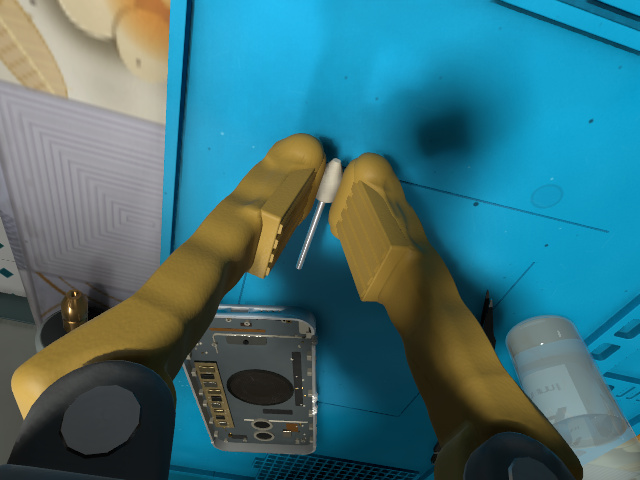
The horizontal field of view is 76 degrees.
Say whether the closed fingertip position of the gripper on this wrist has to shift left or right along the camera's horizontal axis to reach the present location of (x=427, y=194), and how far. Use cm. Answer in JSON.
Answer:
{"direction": "right", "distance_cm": 3.9}

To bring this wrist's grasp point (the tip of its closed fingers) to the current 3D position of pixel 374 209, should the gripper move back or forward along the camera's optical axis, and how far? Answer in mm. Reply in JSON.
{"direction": "back", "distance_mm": 25}

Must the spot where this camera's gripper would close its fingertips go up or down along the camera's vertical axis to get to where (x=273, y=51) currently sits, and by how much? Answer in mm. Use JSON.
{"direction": "up", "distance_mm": 40}

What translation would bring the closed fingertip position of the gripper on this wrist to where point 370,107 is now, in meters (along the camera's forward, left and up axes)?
(0.003, -0.014, 0.025)

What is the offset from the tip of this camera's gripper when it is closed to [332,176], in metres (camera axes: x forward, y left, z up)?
(-0.009, -0.001, 0.000)

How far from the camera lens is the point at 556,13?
0.373 feet

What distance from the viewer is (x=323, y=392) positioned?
0.258 m

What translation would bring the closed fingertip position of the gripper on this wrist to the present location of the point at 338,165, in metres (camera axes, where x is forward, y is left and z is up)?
(-0.010, -0.003, 0.003)

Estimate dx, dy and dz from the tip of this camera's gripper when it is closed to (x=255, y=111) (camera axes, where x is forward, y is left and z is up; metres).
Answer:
(0.006, 0.025, 0.025)

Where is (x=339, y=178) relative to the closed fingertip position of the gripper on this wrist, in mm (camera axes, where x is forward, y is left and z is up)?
(-8, -3, 0)

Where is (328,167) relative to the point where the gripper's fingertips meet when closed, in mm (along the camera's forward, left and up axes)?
(-9, 0, 3)

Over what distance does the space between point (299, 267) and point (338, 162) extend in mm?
47

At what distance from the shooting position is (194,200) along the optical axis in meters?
0.166

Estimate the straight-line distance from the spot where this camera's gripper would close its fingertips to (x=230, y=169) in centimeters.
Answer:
4.3

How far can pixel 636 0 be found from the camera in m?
0.111

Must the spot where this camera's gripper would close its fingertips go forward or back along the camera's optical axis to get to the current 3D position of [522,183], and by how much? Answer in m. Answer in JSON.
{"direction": "forward", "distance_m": 0.020}

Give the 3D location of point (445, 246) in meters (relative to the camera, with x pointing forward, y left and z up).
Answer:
(0.176, -0.054, -0.003)

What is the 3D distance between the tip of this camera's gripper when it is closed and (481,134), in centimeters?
5.7
